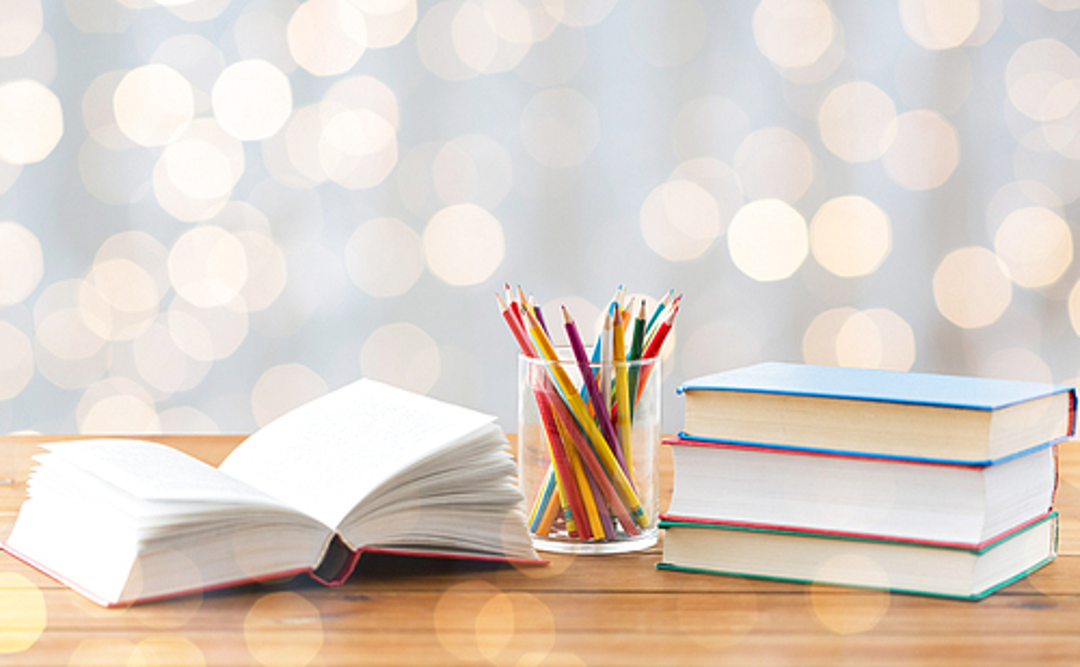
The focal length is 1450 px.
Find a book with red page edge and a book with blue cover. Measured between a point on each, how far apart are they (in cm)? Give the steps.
Book with red page edge: at (873, 458), depth ~ 84.6 cm
Book with blue cover: at (878, 411), depth ~ 84.6 cm
Gap across the image ~ 2.8 cm
Depth gap = 84.6 - 84.6 = 0.0 cm
Straight-line distance = sqrt(gap across the image**2 + depth gap**2) = sqrt(2.8**2 + 0.0**2) = 2.8 cm
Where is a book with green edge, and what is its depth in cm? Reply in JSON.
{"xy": [860, 560], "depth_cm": 85.5}
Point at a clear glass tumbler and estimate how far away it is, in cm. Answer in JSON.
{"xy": [590, 454], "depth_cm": 91.4}
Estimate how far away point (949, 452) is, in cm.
83.3
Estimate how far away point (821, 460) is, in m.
0.862
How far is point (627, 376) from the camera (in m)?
0.935
